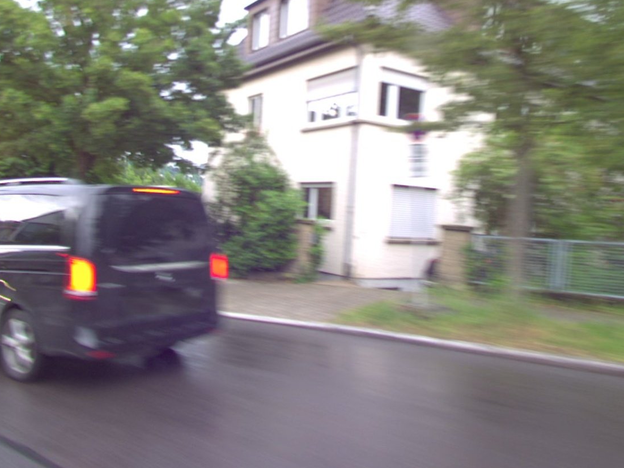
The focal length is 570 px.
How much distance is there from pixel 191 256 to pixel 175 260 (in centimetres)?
29

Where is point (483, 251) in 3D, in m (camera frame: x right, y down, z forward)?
(3.41, 0.35, 11.47)

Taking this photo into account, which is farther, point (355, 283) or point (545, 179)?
point (355, 283)

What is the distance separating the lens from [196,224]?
577 centimetres

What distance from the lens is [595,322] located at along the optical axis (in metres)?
7.86

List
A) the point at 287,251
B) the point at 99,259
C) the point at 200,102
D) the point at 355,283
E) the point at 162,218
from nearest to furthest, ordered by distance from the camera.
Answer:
the point at 99,259 < the point at 162,218 < the point at 200,102 < the point at 287,251 < the point at 355,283

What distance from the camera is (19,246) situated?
17.0ft

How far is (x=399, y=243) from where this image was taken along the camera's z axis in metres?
15.4

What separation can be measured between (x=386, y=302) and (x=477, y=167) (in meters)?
4.03

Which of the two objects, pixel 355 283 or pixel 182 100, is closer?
pixel 182 100

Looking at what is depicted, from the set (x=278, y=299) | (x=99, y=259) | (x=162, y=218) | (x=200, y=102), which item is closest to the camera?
(x=99, y=259)

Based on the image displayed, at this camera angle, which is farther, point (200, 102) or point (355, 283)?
point (355, 283)

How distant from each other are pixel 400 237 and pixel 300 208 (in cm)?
346

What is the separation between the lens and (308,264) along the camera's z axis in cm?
1380

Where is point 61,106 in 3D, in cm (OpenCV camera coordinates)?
(-561, -277, 1235)

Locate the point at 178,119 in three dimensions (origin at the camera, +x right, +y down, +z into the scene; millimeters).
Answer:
(-2701, -2249, 11256)

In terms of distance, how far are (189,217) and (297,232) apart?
8053 mm

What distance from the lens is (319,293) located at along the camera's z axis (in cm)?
1194

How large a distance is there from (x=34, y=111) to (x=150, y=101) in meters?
2.40

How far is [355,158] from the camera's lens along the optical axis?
14695mm

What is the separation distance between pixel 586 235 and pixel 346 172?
19.4ft

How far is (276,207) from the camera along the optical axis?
44.0 ft

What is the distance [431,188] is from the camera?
16.1m
